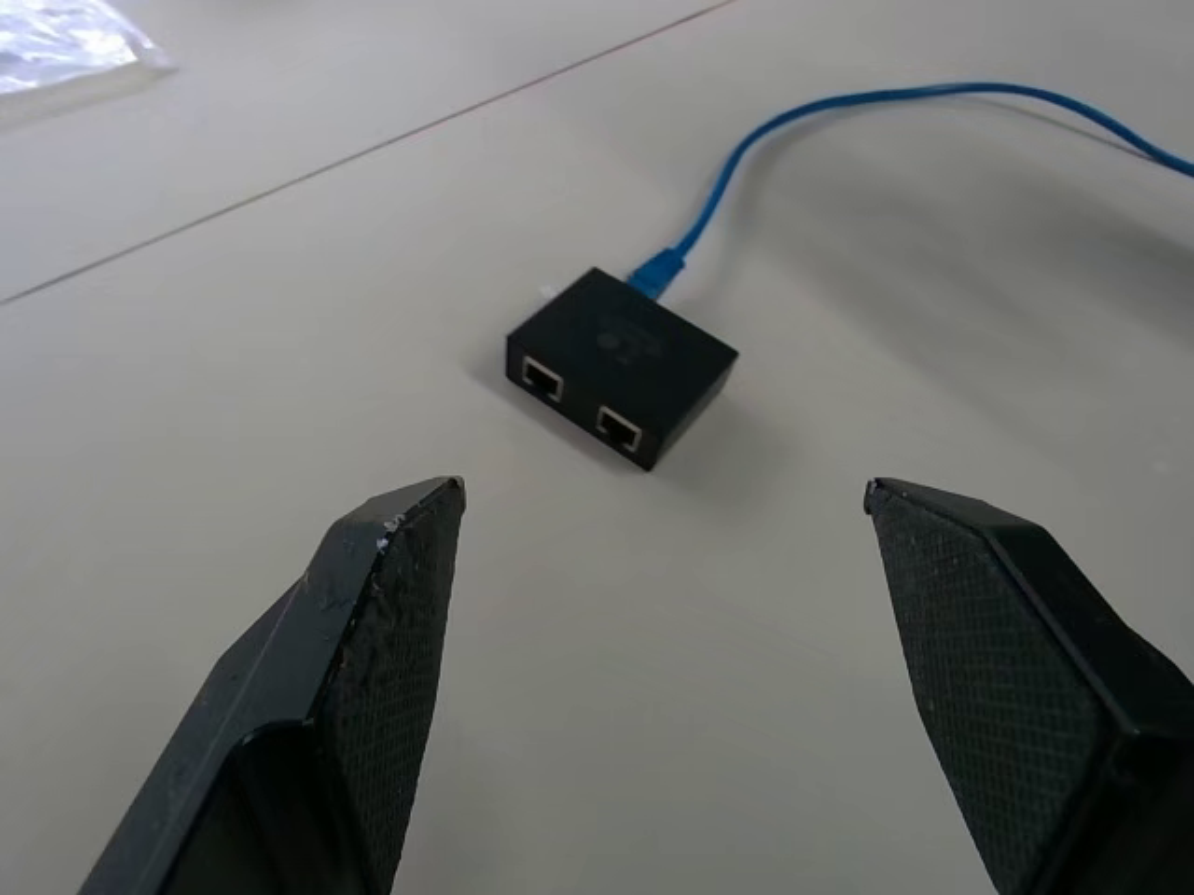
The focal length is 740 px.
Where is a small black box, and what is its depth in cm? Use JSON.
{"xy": [603, 355], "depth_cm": 20.6}
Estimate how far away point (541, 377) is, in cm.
20.8
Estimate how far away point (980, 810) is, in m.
0.073
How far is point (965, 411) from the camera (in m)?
0.236
